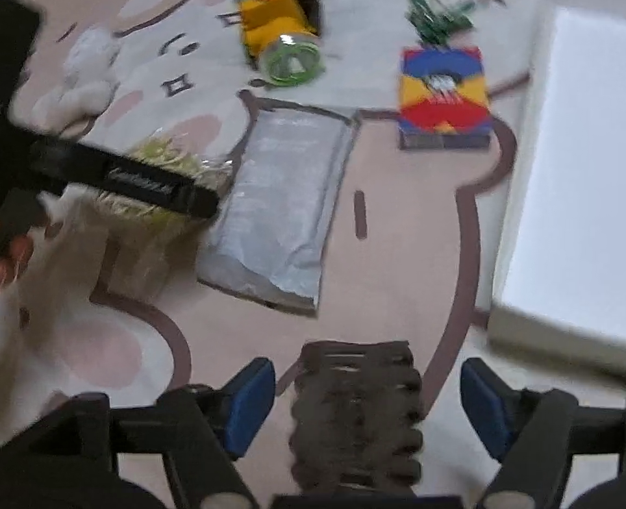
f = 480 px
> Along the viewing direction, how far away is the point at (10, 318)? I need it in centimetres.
roughly 30.5cm
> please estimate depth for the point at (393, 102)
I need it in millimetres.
roughly 327mm
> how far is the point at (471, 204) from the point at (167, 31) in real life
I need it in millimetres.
roughly 360mm
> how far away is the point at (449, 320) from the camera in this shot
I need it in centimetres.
roughly 24.4cm
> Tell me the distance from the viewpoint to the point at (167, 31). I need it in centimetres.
roughly 44.6cm
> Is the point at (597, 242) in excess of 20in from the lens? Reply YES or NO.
NO
